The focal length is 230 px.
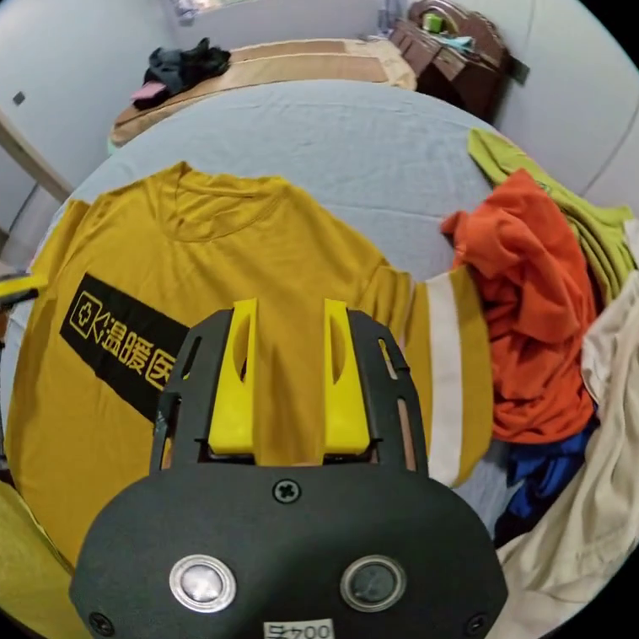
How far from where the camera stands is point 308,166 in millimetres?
345

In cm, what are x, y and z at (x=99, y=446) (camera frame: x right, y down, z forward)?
(-32.0, 19.6, 21.9)

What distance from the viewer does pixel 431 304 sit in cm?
25.8

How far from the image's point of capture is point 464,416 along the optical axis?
0.683 ft

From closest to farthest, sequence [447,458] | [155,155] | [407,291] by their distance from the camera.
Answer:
[447,458] < [407,291] < [155,155]

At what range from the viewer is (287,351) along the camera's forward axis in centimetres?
25.7

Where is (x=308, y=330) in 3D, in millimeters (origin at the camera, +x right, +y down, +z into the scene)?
(-12, 12, 262)

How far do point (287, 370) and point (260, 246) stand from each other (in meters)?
0.164

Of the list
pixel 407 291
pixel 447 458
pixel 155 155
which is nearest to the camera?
pixel 447 458

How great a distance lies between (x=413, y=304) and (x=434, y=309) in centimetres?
2.6

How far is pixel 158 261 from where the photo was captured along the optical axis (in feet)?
0.973

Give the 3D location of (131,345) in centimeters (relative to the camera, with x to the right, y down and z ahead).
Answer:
(-26.0, 3.8, 26.0)

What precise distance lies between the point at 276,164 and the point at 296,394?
366 millimetres

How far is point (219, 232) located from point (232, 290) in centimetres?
9.9

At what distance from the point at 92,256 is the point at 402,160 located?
2.024 ft

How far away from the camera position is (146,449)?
0.734ft

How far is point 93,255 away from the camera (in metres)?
0.311

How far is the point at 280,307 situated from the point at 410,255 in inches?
7.20

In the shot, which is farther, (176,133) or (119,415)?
(176,133)

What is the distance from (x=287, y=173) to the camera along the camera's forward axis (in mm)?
341

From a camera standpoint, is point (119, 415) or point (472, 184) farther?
point (472, 184)

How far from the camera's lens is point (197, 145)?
0.386 m
